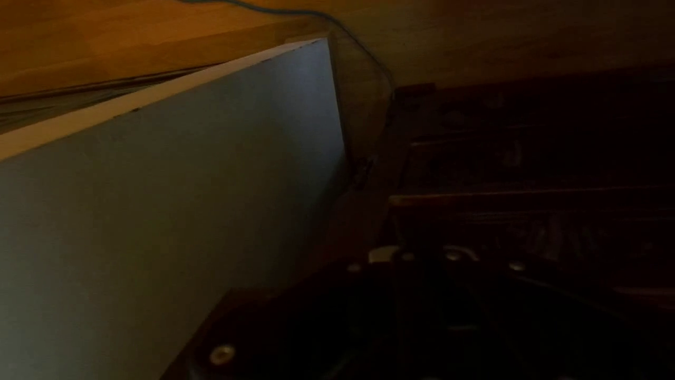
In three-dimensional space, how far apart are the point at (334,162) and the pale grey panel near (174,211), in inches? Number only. 24.2
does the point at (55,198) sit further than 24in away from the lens No
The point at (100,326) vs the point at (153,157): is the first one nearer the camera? Yes
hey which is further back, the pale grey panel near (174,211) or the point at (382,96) point at (382,96)
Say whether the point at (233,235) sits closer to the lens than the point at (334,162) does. Yes
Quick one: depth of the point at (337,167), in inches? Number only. 41.3
